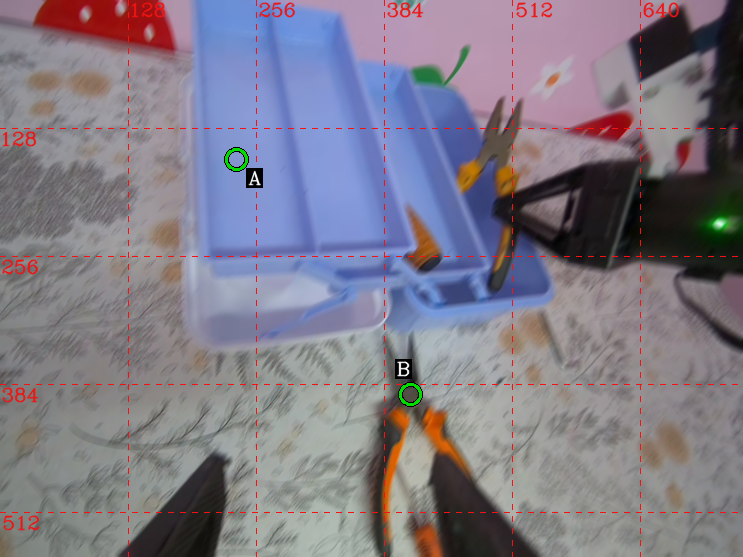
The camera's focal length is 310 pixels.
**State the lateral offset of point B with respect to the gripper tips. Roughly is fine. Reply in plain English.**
I'd say 7 centimetres to the right.

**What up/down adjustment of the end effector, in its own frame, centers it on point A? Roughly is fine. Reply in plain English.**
About 7 centimetres up.

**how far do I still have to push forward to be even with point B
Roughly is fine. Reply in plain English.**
I'd say 15 centimetres.

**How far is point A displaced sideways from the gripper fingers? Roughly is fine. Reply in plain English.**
6 centimetres to the left to line up with point A.

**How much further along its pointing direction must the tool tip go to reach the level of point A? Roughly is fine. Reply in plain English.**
16 centimetres more.

